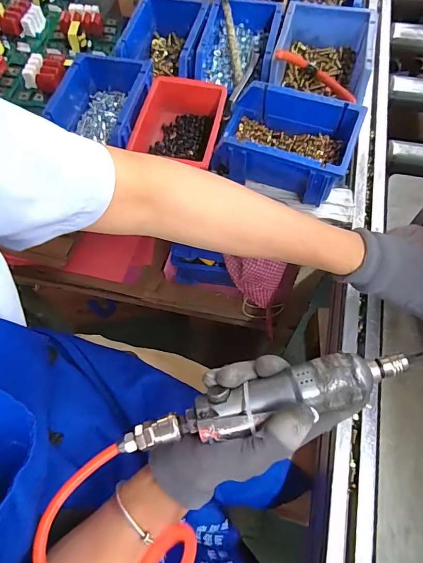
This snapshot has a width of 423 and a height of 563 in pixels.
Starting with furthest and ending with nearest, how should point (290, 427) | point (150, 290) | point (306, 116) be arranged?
point (150, 290)
point (306, 116)
point (290, 427)

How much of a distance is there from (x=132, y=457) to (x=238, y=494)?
15.2 centimetres

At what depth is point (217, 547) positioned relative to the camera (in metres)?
0.491

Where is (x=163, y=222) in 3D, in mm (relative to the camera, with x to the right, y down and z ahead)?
(-42, -52, 329)

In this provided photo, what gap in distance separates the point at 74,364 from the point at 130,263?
0.417 meters

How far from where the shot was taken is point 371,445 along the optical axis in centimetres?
36.6

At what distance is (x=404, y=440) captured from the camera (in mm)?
369

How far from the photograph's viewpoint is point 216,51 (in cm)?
53.7

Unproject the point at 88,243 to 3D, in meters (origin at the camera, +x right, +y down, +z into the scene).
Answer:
(-0.277, -0.087, 0.832)

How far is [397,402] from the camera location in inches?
15.06

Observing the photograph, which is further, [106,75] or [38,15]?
[38,15]

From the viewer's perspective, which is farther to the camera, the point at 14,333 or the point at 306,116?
the point at 306,116

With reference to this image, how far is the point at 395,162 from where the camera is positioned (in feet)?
1.849

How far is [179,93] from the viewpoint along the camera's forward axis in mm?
496

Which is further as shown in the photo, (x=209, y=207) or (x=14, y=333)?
(x=209, y=207)

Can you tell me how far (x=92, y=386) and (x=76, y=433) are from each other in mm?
56

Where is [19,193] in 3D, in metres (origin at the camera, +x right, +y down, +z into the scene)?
(-0.125, -0.058, 0.242)

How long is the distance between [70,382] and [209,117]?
0.389 m

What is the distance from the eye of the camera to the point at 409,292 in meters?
0.334

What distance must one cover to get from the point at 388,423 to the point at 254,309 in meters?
0.431

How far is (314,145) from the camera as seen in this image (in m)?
0.466

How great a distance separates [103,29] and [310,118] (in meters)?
0.405

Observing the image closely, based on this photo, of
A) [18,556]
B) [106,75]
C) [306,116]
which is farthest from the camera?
[106,75]
